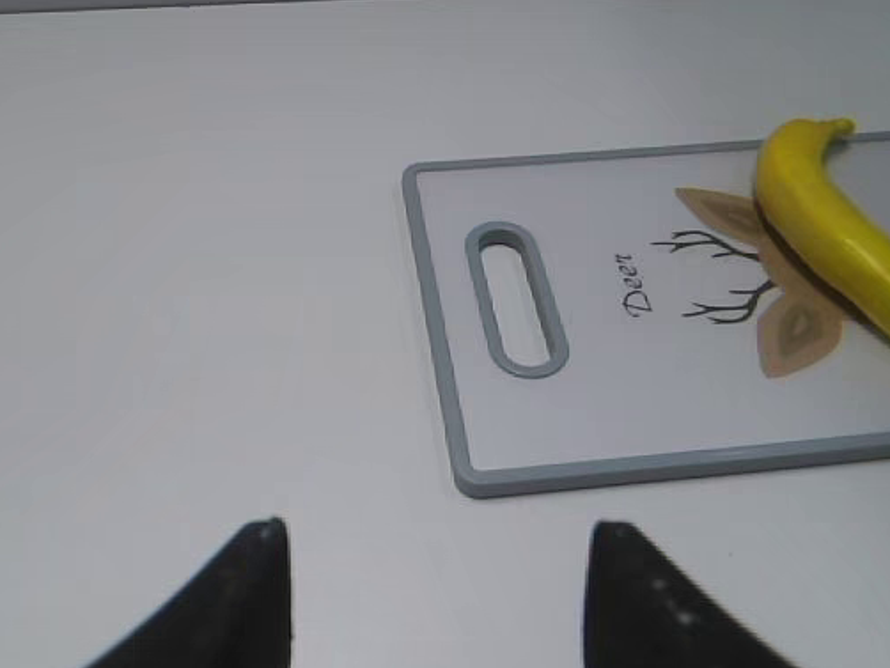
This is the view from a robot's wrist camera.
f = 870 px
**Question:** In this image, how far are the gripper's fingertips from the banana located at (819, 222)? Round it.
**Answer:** 40 centimetres

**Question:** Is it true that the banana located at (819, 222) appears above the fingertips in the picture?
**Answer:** yes

